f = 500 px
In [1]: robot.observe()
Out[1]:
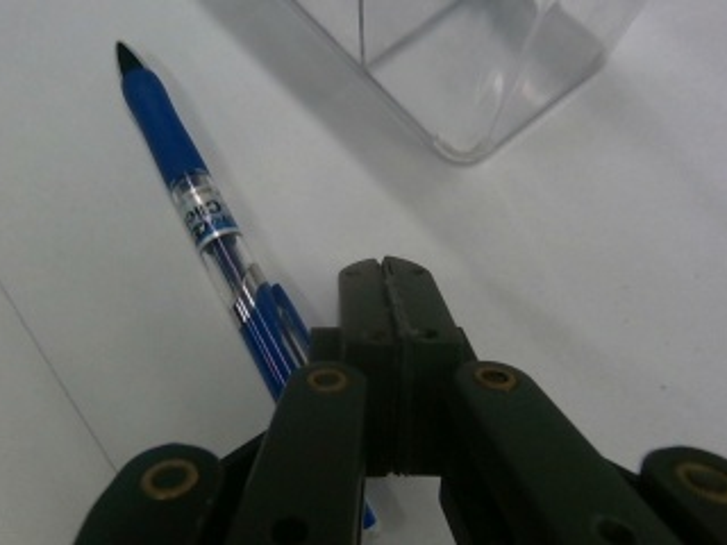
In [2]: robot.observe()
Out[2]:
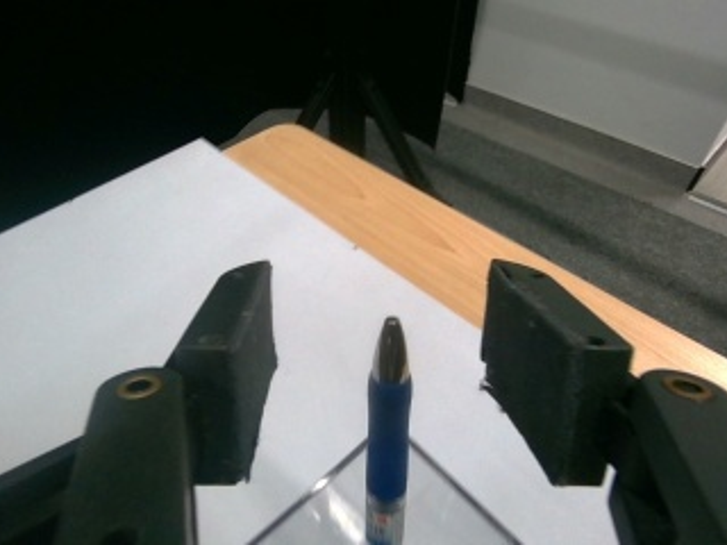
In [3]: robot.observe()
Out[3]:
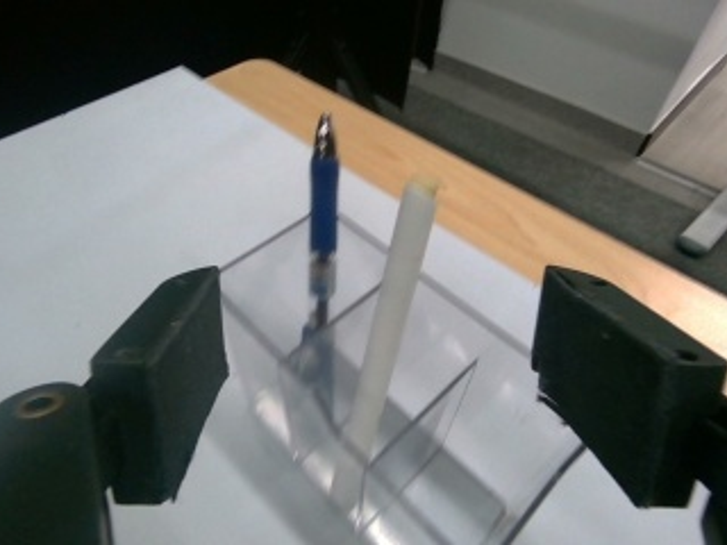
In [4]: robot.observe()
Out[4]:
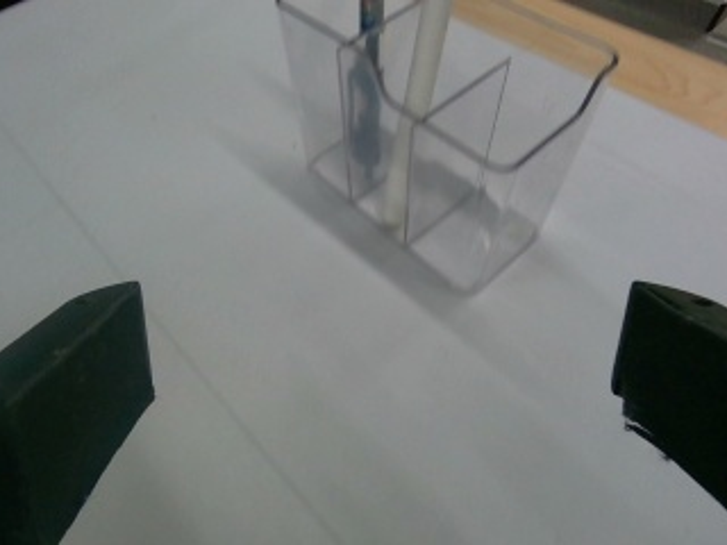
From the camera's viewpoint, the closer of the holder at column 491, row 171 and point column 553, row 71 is the holder at column 491, row 171.
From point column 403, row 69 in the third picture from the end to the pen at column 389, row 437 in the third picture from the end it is 50.2 in.
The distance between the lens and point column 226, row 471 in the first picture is 2.3 in.
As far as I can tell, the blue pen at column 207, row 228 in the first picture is 4.9 in from the camera.
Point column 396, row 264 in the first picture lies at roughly 4.0 in from the camera.
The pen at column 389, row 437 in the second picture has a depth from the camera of 5.1 in.
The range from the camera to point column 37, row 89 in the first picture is 5.8 in.
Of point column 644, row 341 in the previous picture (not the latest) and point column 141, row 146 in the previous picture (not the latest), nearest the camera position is point column 644, row 341 in the previous picture (not the latest).
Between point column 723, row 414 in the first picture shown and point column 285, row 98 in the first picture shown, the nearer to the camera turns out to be point column 723, row 414 in the first picture shown.
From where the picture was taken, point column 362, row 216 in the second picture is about 15.7 in away.
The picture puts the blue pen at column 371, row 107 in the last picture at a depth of 8.0 in.
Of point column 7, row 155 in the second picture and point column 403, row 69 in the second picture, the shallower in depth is point column 7, row 155 in the second picture.
